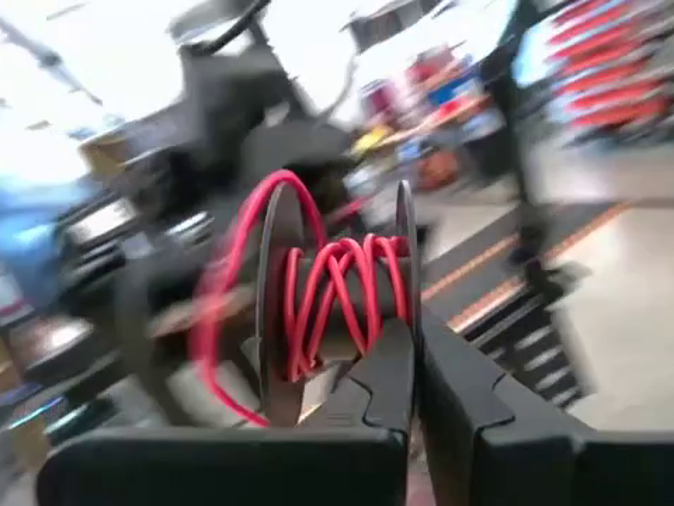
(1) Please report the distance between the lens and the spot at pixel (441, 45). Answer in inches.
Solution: 171.9
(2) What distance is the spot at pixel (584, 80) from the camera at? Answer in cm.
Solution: 364.2
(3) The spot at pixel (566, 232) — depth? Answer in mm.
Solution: 2746
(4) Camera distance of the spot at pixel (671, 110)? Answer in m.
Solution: 3.124
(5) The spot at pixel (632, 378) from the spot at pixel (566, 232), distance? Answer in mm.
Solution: 1461
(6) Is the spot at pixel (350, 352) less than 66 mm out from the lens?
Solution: no
